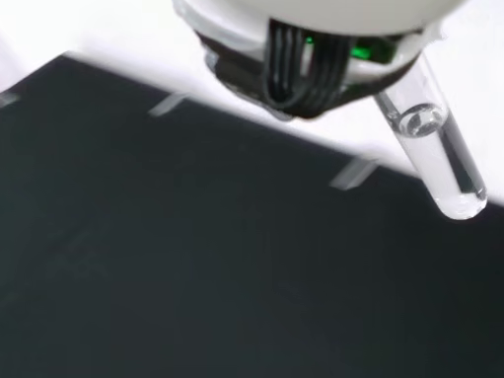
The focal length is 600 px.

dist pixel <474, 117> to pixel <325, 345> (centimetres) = 21.7
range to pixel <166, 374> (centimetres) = 44.4
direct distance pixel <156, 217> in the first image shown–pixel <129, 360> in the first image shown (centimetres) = 15.6
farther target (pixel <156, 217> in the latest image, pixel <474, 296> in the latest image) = pixel <156, 217> in the latest image
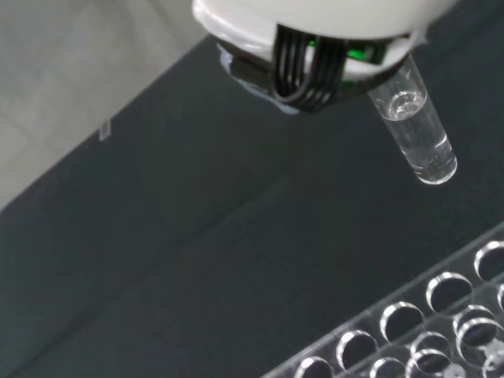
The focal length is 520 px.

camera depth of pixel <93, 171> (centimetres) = 67.1
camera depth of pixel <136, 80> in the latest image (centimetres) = 96.9
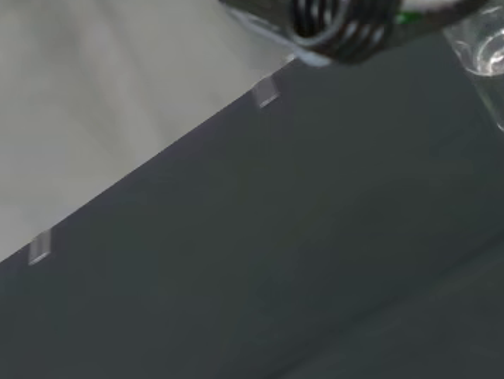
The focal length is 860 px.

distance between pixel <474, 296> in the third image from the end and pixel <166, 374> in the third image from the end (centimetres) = 23.1
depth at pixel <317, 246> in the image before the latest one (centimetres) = 37.6
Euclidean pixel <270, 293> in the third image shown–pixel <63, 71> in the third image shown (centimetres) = 83.0
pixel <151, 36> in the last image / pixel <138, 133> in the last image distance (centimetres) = 16.0
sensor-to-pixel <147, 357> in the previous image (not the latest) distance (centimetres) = 41.6
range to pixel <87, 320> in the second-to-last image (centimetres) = 49.4
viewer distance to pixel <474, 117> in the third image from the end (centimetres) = 49.0
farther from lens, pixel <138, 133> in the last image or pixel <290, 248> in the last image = pixel <138, 133> in the last image
